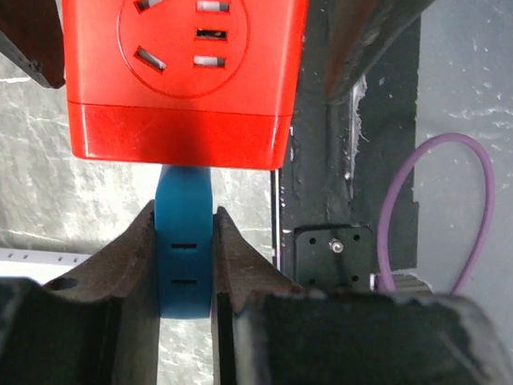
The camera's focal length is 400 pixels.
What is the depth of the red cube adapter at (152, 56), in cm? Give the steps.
Actual size ≈ 5.8 cm
Opposite edges: (65, 56), (299, 56)
Size in pixels = 299 - 65 = 234 px
Depth = focal length × actual size / size in pixels = 400 × 5.8 / 234 = 9.9 cm
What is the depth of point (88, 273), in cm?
8.4
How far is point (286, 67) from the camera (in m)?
0.10
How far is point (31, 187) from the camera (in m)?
0.34
